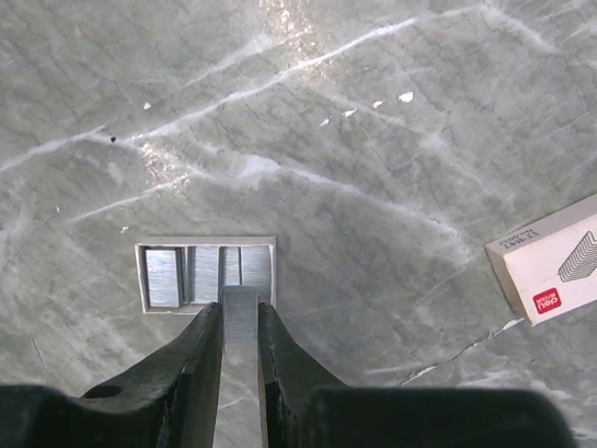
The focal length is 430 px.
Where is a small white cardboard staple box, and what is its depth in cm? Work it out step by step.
Position in the image: (544, 262)
Opposite edges: (540, 220), (579, 306)
Span in pixels = sqrt((579 - 540)^2 + (306 - 220)^2) = 94 px
Real span ≈ 3.3 cm
Distance = focal length * real span / span in pixels = 430 * 3.3 / 94 = 15.1 cm
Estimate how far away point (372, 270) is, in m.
0.17
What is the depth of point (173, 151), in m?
0.17
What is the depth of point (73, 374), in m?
0.20
